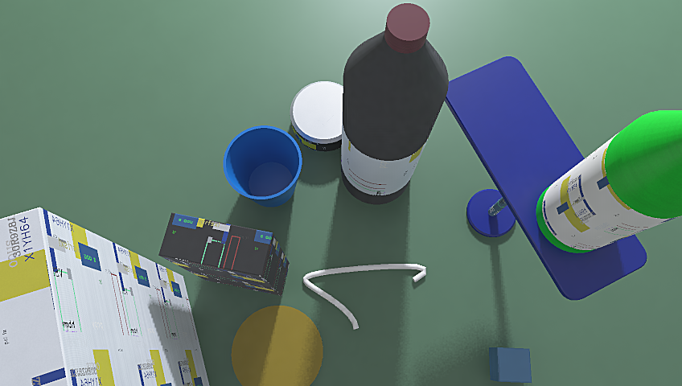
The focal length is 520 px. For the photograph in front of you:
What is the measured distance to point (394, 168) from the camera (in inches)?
20.31

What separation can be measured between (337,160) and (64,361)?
41.9cm

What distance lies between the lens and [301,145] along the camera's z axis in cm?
66.4

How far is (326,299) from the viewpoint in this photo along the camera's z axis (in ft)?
1.981

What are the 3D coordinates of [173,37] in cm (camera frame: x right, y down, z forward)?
(-22.9, -21.3, 70.8)

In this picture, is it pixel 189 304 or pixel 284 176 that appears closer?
pixel 189 304

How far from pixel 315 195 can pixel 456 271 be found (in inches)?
7.63

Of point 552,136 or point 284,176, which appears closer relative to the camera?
point 552,136

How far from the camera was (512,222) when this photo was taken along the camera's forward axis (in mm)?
628

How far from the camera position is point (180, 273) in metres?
0.615

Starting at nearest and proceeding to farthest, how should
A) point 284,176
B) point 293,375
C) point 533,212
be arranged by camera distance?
point 533,212 → point 293,375 → point 284,176

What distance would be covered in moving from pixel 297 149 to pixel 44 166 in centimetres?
33.4

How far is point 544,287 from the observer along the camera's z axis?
61.3cm

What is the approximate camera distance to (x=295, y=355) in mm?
585

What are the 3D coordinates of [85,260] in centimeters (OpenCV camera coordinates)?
(-17.7, 4.7, 36.0)

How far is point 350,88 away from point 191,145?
0.314 meters

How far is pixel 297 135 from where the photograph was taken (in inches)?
25.44

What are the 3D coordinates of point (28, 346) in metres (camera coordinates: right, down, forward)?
(-0.177, 0.087, 0.293)

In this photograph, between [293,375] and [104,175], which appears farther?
[104,175]

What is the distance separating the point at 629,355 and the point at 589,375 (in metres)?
0.054

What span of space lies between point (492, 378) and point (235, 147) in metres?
0.385

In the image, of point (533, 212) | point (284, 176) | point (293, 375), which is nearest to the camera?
point (533, 212)

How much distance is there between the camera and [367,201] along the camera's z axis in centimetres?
63.4
